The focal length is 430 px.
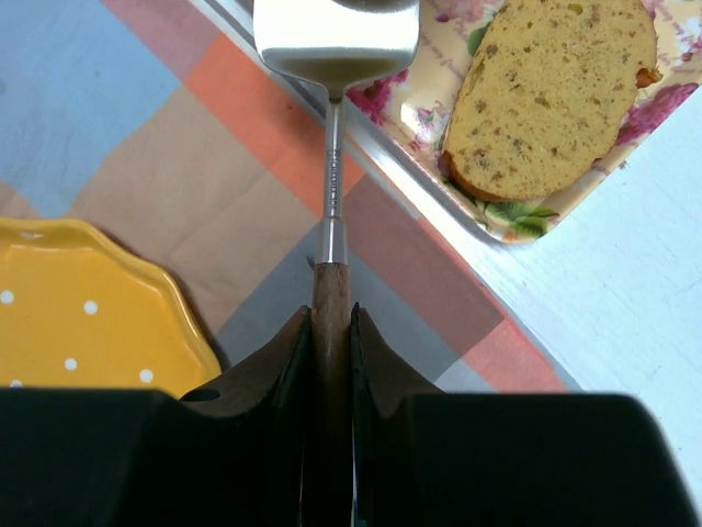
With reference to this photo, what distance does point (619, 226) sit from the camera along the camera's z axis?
22.5 centimetres

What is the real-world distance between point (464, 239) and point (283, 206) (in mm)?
96

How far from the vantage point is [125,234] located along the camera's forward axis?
224 millimetres

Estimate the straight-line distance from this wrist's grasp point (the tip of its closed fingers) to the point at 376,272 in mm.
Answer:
78

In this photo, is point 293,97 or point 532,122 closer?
point 532,122

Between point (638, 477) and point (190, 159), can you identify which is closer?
point (638, 477)

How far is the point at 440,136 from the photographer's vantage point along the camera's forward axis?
0.220 meters

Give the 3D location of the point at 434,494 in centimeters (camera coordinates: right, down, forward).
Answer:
(0.6, 1.5, 2.9)

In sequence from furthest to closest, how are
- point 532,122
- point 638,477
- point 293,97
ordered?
point 293,97 → point 532,122 → point 638,477

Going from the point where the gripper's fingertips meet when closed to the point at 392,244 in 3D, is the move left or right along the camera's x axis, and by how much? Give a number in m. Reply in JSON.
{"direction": "right", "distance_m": 0.027}

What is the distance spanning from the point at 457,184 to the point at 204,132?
0.438 feet

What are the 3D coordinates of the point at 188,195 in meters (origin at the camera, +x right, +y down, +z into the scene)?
(-0.085, -0.039, 0.223)

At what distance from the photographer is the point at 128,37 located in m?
0.222

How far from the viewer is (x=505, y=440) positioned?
0.104 feet

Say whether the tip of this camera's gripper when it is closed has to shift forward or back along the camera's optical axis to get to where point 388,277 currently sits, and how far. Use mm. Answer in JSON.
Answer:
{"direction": "forward", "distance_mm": 74}

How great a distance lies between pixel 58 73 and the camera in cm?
22.3

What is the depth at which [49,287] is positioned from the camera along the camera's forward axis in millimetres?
223

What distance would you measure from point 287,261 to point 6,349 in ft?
0.517

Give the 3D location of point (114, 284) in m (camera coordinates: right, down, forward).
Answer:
(-0.123, 0.008, 0.221)

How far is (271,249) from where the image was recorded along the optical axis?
22.3cm

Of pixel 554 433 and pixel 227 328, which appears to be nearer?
pixel 554 433

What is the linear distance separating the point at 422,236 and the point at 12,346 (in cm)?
22.4

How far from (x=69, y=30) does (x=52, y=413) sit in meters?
0.265

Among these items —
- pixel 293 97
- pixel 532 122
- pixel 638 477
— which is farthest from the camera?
pixel 293 97

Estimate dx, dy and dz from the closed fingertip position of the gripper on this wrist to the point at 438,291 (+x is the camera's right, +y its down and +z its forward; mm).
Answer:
(51, -5, 73)

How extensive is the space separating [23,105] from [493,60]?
240mm

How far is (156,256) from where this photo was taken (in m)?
0.224
